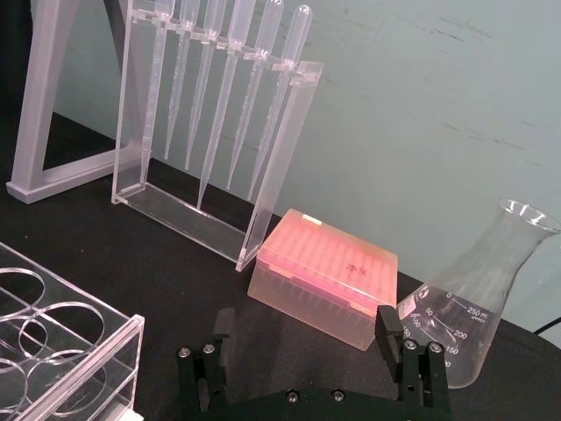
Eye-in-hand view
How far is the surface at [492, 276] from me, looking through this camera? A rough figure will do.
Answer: 21 cm.
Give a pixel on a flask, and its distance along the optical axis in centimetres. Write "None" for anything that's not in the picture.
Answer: [478, 298], 21 cm
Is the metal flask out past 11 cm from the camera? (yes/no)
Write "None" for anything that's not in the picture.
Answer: None
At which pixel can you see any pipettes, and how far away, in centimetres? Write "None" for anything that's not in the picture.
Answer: [224, 89], 29 cm
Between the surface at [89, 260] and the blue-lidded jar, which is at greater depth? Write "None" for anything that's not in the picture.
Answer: None
